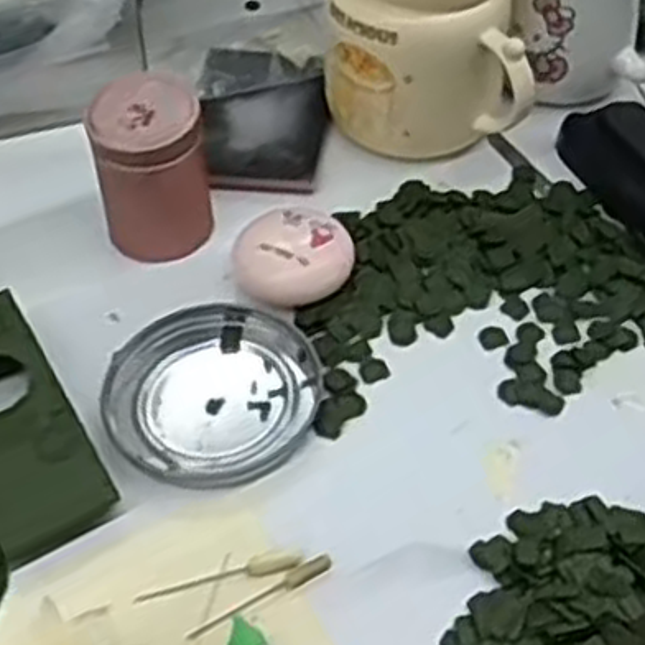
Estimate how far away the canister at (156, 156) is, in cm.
45.7
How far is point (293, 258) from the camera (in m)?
0.444
